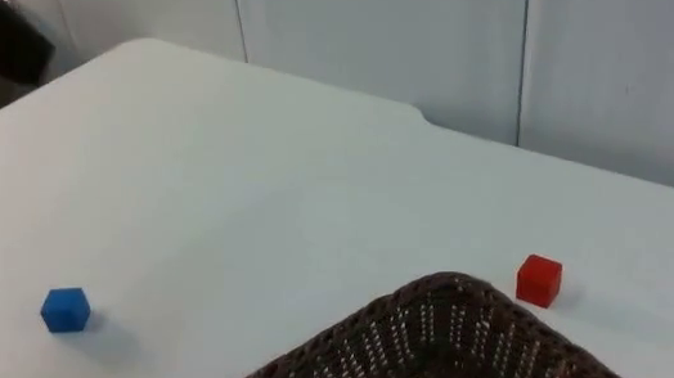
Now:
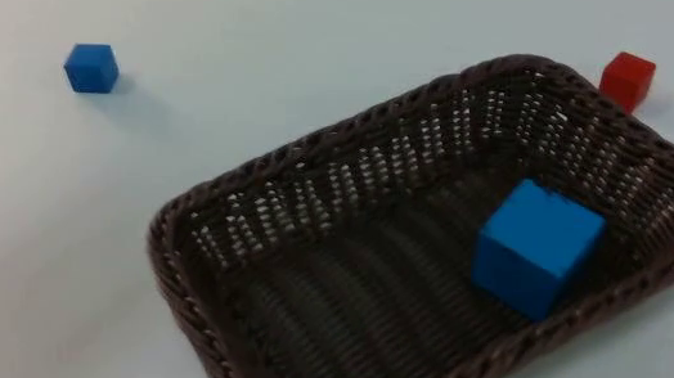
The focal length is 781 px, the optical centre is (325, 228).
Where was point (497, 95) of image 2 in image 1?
[427, 309]
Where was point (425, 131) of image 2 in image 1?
[368, 348]
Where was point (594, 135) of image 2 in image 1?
[514, 341]
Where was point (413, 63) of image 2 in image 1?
[355, 276]
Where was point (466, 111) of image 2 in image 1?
[402, 325]
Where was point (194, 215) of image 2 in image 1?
out of view
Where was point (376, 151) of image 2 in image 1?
[327, 371]
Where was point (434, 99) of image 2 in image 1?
[372, 320]
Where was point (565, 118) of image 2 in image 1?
[487, 325]
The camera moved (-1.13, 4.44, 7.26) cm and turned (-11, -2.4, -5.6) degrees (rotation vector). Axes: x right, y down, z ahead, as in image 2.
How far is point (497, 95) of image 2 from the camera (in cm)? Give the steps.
Same point in image 1: (427, 309)
Lens distortion: small
With the camera's turn undone = (427, 309) rotated by (11, 2.4, 5.6) degrees = (459, 170)
Shift in y = 170 - 95 = 75 px
Pixels from centre = 170 - 228 = -58 px
Depth = (focal length * move down - pixels from centre * move ahead) / shift = (781 * 4.44 - (-58) * 7.26) / 75 = (3467.64 - (-421.08)) / 75 = 3888.72 / 75 = 51.8 cm
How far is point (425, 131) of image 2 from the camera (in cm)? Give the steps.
Same point in image 1: (368, 348)
Lens distortion: small
With the camera's turn undone = (368, 348) rotated by (11, 2.4, 5.6) degrees = (396, 203)
Shift in y = 203 - 131 = 72 px
Pixels from centre = 203 - 228 = -25 px
Depth = (focal length * move down - pixels from centre * move ahead) / shift = (781 * 4.44 - (-25) * 7.26) / 72 = (3467.64 - (-181.5)) / 72 = 3649.14 / 72 = 50.7 cm
